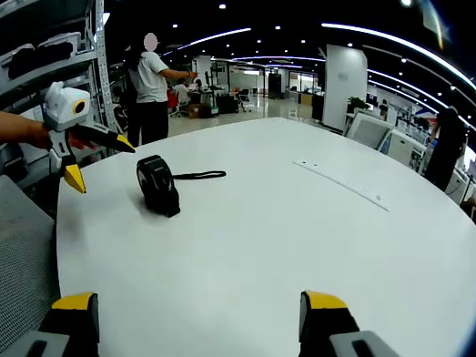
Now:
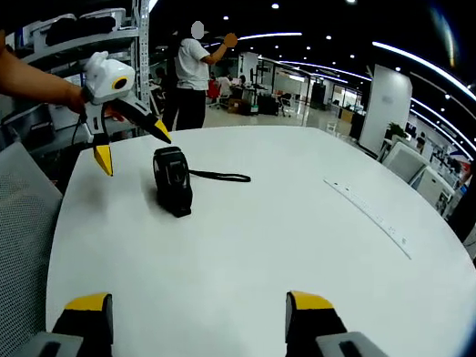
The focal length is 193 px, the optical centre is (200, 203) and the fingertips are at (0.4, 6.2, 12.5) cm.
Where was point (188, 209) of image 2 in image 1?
[178, 208]
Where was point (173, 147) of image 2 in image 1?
[154, 156]
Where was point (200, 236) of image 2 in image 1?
[191, 234]
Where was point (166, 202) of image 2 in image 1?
[155, 206]
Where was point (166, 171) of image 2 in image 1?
[152, 177]
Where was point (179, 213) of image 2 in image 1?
[171, 213]
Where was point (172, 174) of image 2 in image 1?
[158, 179]
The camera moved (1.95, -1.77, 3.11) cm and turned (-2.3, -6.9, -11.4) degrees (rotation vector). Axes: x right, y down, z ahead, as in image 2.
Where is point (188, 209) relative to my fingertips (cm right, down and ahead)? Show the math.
In image 1: (178, 208)
Lens distortion: small
With the camera's turn undone = (178, 208) rotated by (2.3, 6.9, 11.4) degrees = (201, 198)
Shift in x = 201 - 188 = 13 px
Pixels from centre = 201 - 200 = 1 px
Depth = (focal length * move right - pixels from centre * move ahead) / shift = (193 * 1.95 - 1 * 3.11) / 13 = (376.35 - 3.11) / 13 = 373.24 / 13 = 28.7 cm
Right of the camera = (x - centre x) * depth / focal length = (188 - 200) * 28.7 / 193 = -1.8 cm
Down from the camera = (y - centre y) * depth / focal length = (209 - 203) * 28.7 / 193 = 0.9 cm
From the fingertips = (right, down, depth) - fingertips = (-1.8, 0.9, 28.7) - (0.4, 6.2, 12.5) = (-2.2, -5.3, 16.2) cm
If I closed now, would that point be between the fingertips? no
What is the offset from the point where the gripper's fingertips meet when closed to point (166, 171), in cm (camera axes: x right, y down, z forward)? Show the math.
In image 1: (152, 177)
Lens distortion: small
With the camera's turn undone = (152, 177) rotated by (2.3, 6.9, 11.4) degrees = (182, 163)
Shift in x = 182 - 166 = 16 px
Pixels from centre = 182 - 200 = -18 px
Depth = (focal length * move right - pixels from centre * move ahead) / shift = (193 * 1.95 - (-18) * 3.11) / 16 = (376.35 - (-55.98)) / 16 = 432.33 / 16 = 27.0 cm
Right of the camera: about -5.0 cm
Down from the camera: about -4.6 cm
From the fingertips = (right, down, depth) - fingertips = (-5.0, -4.6, 27.0) - (0.4, 6.2, 12.5) = (-5.4, -10.8, 14.5) cm
If I closed now, would that point be between the fingertips? no
